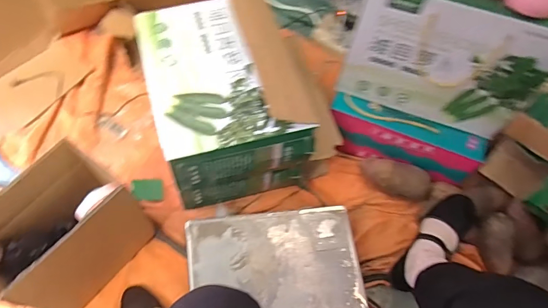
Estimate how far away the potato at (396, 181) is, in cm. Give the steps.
Edge pixels: (360, 169), (432, 187)
Actual size ≈ 16.8 cm
Size in the image = √((432 - 360)² + (187 - 169)²) = 74 px
Focal length ≈ 390 px
Depth = focal length × actual size / size in the image = 390 × 16.8 / 74 = 88.5 cm
